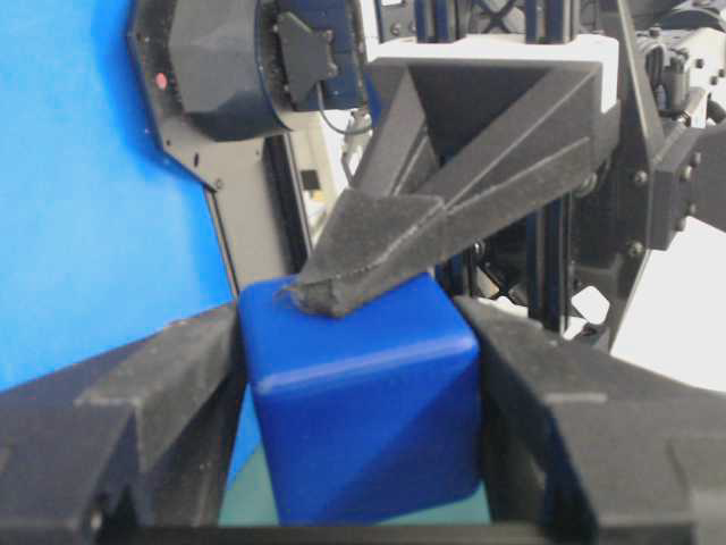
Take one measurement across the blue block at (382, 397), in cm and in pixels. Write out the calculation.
Real size ≈ 3.9 cm
Opposite edges: (255, 404), (477, 393)
Apparent size = √((477 − 255)² + (404 − 393)²) = 222 px
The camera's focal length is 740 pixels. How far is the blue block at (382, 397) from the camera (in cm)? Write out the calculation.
Distance from the camera = focal length × real size ÷ apparent size = 740 × 3.9 ÷ 222 = 13.0 cm
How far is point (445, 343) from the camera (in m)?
0.13
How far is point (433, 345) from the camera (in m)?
0.13
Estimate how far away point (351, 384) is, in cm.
12.3
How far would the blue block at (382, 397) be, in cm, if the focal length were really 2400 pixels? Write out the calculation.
Distance from the camera = focal length × real size ÷ apparent size = 2400 × 3.9 ÷ 222 = 42.2 cm
